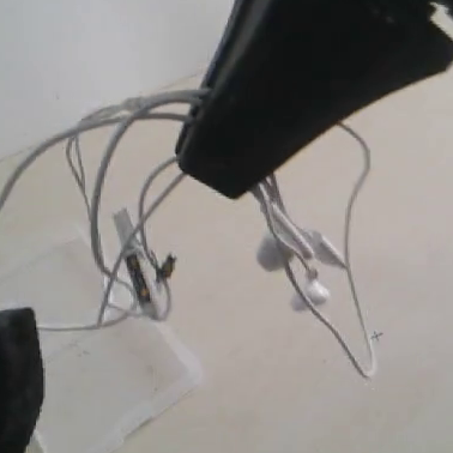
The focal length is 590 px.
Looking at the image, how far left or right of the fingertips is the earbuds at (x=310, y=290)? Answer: Right by 4.5 cm.
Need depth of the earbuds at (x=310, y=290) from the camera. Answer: Around 46.9 cm.
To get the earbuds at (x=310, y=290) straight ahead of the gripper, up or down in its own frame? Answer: Down.
